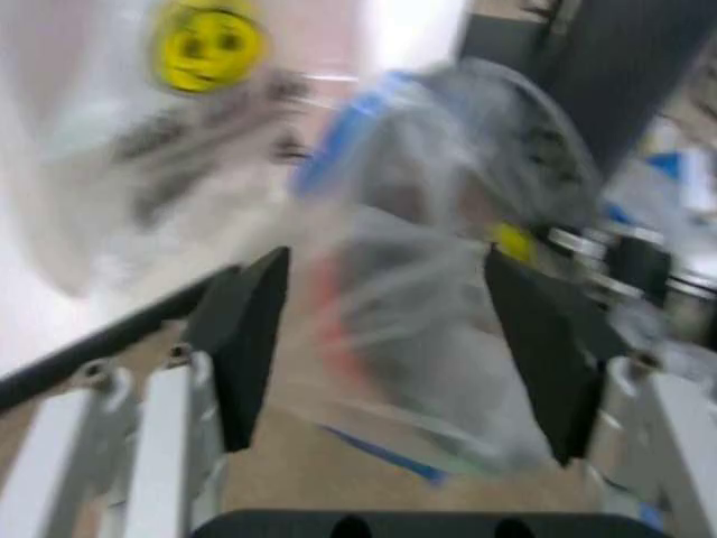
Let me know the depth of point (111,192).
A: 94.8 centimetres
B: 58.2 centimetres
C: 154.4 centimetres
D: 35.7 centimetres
D
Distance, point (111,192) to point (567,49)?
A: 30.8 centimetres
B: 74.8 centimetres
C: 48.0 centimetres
B
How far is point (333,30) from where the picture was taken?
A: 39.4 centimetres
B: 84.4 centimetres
A
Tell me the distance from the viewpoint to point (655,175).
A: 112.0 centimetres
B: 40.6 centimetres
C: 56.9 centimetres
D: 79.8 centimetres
D
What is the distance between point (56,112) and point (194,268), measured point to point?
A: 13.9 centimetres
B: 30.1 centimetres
B
